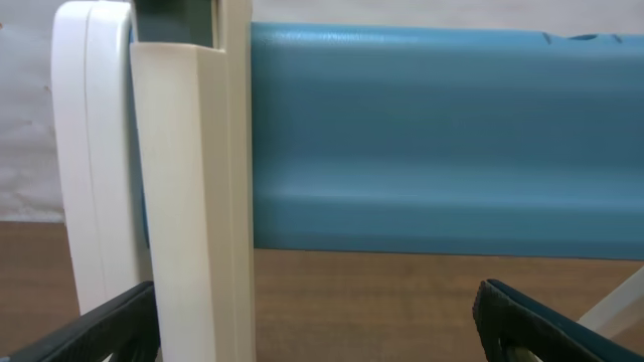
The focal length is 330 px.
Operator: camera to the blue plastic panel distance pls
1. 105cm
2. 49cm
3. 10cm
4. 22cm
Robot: 3
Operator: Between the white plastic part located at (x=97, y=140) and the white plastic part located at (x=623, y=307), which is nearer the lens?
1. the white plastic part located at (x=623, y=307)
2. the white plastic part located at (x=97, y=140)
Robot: 2
